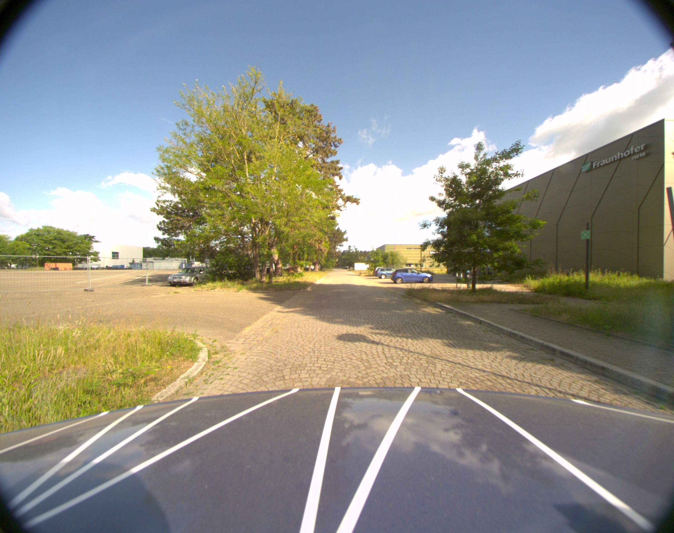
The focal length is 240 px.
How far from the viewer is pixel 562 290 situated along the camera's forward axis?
40.8ft

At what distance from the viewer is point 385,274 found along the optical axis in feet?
106

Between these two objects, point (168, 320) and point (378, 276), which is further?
point (378, 276)

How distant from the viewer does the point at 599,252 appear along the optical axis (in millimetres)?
17214

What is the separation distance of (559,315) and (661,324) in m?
2.04

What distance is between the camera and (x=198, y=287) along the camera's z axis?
1584 cm

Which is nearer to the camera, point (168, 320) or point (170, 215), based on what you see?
point (168, 320)

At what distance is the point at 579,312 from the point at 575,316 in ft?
1.09

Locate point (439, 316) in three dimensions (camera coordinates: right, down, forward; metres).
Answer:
(3.50, 1.64, 8.19)

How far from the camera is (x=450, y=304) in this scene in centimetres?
963

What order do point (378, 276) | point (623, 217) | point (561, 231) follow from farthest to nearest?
1. point (378, 276)
2. point (561, 231)
3. point (623, 217)

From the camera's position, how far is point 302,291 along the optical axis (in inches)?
601

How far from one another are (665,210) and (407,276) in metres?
15.8

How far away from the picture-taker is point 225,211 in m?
13.8

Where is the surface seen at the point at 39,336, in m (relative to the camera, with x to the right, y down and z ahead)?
(-5.35, 1.21, 4.23)

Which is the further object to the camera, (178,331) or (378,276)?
(378,276)

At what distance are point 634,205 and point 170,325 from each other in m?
25.9

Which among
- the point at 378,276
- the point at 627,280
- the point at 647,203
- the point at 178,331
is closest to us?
the point at 178,331

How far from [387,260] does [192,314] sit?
243 ft

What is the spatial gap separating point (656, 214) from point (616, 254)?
119 inches

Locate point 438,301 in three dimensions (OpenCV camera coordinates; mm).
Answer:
(4292, 1369, 10143)

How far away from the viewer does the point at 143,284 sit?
2042 centimetres

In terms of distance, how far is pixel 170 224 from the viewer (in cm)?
2027
